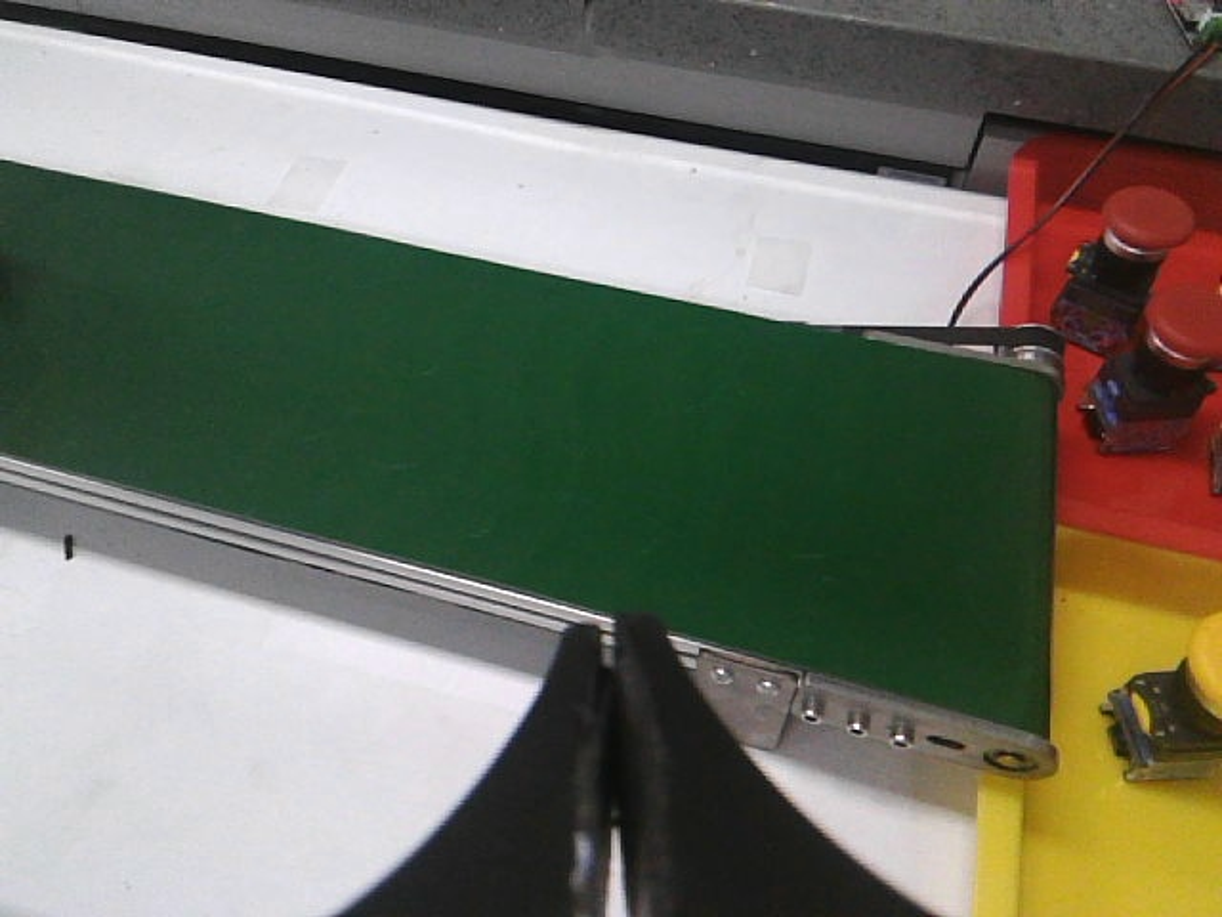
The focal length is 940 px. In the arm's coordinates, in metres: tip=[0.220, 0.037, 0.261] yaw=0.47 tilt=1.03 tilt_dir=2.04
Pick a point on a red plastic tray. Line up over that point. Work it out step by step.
Red plastic tray: at (1142, 497)
Where the gripper would land: below the image
Error right in the image ≈ 0.227 m
Error up in the image ≈ 0.190 m
Image right, in the arm's axes = (cos(yaw), sin(yaw)) = (cos(0.47), sin(0.47)) = (0.892, 0.453)
Image up, in the arm's axes = (-sin(yaw), cos(yaw)) = (-0.453, 0.892)
Move = error right × image right + error up × image up = 0.227 × (0.892, 0.453) + 0.190 × (-0.453, 0.892) = (0.116, 0.272) m
New position = tip + move = (0.220, 0.037) + (0.116, 0.272) = (0.336, 0.309) m
Distance to move = √(0.116² + 0.272²) = 0.296 m
Lined up before the move (within 0.02 m)? 0.296 ≥ 0.02, so no
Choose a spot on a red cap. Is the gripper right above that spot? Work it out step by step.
Red cap: at (1148, 218)
Where the gripper would land: below the image
Error right in the image ≈ 0.230 m
Error up in the image ≈ 0.281 m
Image right, in the arm's axes = (cos(yaw), sin(yaw)) = (cos(0.47), sin(0.47)) = (0.892, 0.453)
Image up, in the arm's axes = (-sin(yaw), cos(yaw)) = (-0.453, 0.892)
Move = error right × image right + error up × image up = 0.230 × (0.892, 0.453) + 0.281 × (-0.453, 0.892) = (0.078, 0.355) m
New position = tip + move = (0.220, 0.037) + (0.078, 0.355) = (0.298, 0.392) m
Distance to move = √(0.078² + 0.355²) = 0.363 m
Lined up (within 0.02 m)? 0.363 ≥ 0.02, so no
